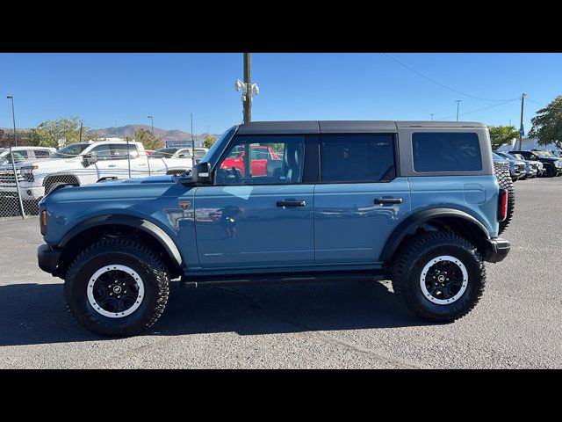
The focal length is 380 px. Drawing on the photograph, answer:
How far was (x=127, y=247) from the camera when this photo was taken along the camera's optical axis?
357cm

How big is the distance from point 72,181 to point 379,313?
9789 millimetres

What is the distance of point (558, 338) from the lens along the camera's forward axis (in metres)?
3.43

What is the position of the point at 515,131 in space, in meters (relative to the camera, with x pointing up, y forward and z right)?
(13.09, 62.94, 38.70)

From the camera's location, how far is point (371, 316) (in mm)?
4008

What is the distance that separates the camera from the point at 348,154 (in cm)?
385

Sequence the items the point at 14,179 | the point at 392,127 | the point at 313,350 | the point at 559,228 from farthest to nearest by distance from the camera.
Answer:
the point at 14,179 > the point at 559,228 > the point at 392,127 > the point at 313,350

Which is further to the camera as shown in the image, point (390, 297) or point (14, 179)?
point (14, 179)

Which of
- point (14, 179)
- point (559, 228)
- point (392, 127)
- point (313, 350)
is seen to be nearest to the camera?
point (313, 350)

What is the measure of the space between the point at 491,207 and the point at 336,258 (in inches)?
64.6

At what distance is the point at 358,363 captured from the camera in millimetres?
3068

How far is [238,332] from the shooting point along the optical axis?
144 inches

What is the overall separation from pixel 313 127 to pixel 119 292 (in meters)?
2.46

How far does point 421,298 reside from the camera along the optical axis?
3781mm

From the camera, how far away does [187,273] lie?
3771mm

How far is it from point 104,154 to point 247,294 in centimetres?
935

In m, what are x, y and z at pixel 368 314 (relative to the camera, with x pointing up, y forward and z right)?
(-1.10, 4.08, 0.93)

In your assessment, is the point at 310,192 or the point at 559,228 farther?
the point at 559,228

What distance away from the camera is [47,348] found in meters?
3.36

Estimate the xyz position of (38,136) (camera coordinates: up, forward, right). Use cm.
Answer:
(975, 5019, -3190)

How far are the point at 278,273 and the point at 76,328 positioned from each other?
205cm

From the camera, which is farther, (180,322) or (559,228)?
(559,228)

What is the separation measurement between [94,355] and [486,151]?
417 centimetres
